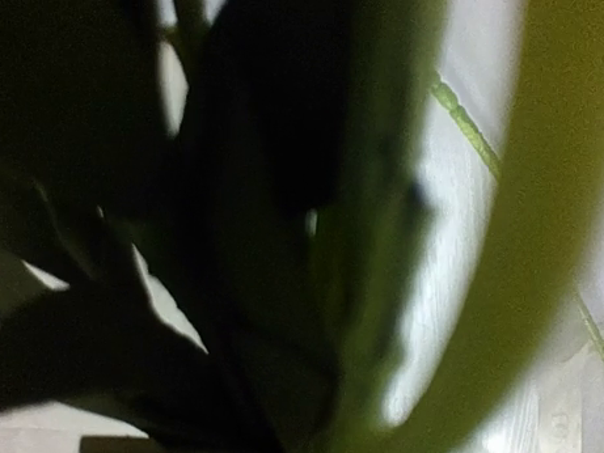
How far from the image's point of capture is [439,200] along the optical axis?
6.90 inches

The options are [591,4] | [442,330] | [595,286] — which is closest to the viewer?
[591,4]

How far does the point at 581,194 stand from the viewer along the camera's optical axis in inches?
6.51

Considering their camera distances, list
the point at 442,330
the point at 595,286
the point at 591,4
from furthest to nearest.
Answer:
the point at 442,330 → the point at 595,286 → the point at 591,4

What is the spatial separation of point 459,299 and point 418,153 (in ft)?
0.24

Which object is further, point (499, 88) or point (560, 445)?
point (560, 445)

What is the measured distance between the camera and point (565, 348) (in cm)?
19.1

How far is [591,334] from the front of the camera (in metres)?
0.18

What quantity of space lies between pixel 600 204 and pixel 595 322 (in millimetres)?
60

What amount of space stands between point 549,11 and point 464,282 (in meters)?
0.12

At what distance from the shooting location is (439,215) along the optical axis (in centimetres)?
17.8

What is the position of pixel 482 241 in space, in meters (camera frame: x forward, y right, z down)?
(0.183, 0.077, 0.006)

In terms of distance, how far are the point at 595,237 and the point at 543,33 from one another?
0.288 feet

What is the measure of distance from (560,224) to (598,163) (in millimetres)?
32

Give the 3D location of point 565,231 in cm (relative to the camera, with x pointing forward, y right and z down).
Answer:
(17.4, 11.4, 0.1)

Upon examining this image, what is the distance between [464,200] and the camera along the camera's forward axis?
0.17m

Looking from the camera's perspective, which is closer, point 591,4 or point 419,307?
point 591,4

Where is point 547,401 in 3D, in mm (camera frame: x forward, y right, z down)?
(207, 133, 93)

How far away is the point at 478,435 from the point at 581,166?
0.16 m

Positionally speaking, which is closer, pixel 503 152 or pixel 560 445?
pixel 503 152

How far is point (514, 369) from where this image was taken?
207mm

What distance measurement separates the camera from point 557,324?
0.618 ft

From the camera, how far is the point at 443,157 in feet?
0.55
